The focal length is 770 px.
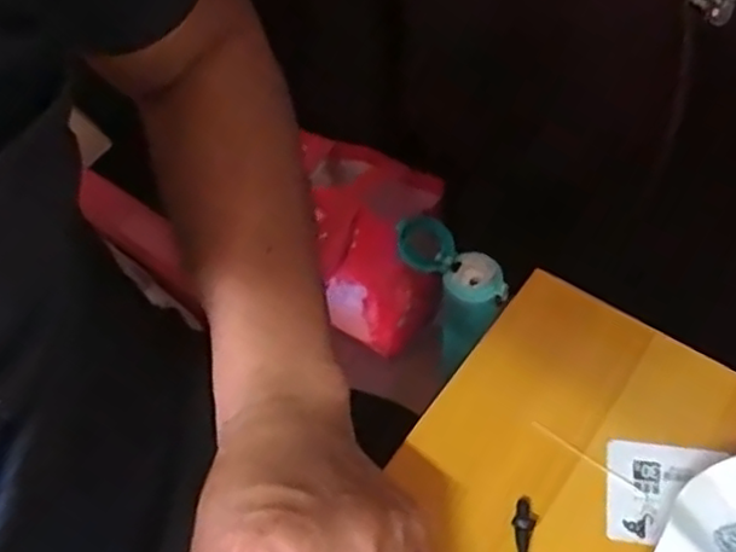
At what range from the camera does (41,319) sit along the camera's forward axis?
301 mm

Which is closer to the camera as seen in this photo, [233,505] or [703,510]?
[233,505]

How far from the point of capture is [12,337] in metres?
0.289

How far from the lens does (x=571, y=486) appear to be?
35.2 centimetres

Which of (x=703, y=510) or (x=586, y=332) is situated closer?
(x=703, y=510)

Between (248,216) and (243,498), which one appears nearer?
(243,498)

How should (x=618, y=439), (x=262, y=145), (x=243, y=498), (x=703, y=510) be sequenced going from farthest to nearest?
(x=262, y=145), (x=618, y=439), (x=703, y=510), (x=243, y=498)

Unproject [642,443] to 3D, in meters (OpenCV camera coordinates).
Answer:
(0.133, 0.082, 0.359)

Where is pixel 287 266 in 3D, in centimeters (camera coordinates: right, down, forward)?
(-3.7, -0.4, 36.7)

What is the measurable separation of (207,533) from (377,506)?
2.59 inches

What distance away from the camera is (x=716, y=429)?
0.360 meters

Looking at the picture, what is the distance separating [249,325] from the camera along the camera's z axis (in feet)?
1.160

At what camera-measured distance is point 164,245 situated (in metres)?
0.482

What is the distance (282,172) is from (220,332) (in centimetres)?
9.2

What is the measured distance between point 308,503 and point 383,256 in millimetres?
595

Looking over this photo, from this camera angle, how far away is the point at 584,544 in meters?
0.335

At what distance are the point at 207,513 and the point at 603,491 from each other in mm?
179

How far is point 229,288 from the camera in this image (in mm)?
365

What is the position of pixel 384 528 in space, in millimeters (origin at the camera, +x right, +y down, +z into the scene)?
(7, 95, 286)

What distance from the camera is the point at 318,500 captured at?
0.282 metres

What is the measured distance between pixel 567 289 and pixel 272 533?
221mm

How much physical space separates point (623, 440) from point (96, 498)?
246 mm

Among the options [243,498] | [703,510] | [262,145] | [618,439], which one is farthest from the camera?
[262,145]
